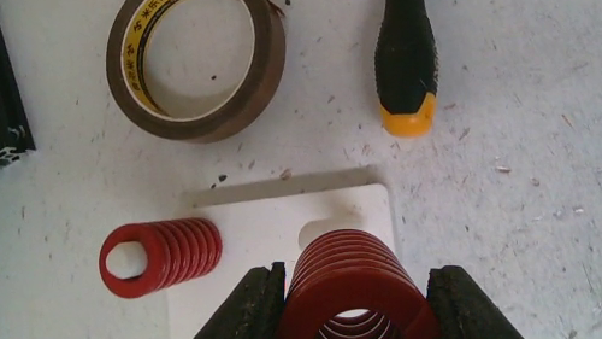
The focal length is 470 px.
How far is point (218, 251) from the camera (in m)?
0.23
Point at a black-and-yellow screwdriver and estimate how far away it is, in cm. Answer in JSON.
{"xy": [406, 52], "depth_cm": 21.4}
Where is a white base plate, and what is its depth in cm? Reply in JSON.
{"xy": [249, 233], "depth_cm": 23.3}
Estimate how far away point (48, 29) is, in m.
0.29
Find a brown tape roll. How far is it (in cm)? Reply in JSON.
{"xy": [195, 50], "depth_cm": 26.9}
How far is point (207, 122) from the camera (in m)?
0.24
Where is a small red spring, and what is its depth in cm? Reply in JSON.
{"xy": [159, 255], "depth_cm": 18.7}
